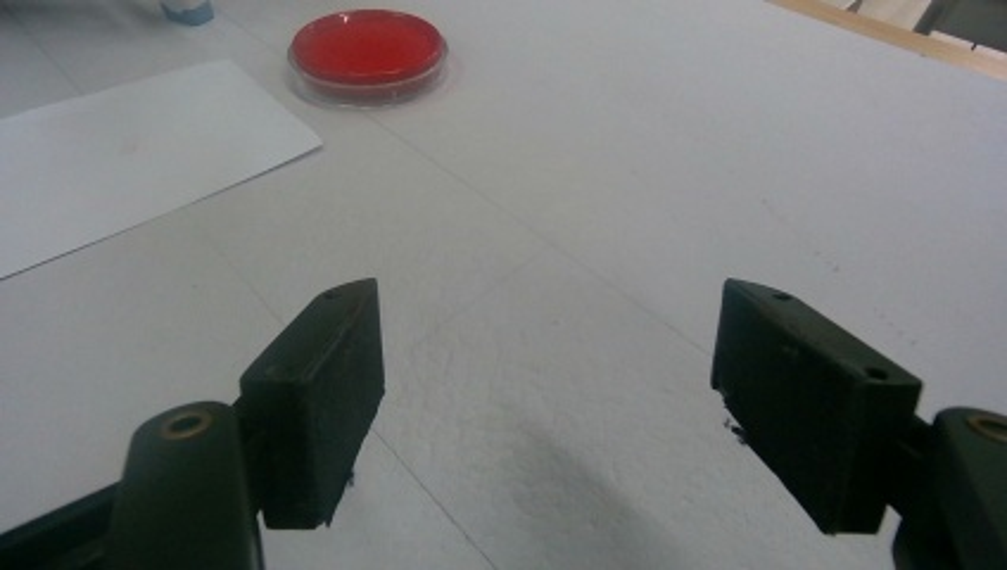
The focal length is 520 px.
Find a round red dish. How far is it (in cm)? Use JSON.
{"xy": [369, 53], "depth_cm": 25.8}
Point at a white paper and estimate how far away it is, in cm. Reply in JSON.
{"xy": [127, 150], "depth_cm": 21.9}
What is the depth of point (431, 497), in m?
0.132
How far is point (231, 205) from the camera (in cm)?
20.0
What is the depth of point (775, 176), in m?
0.229
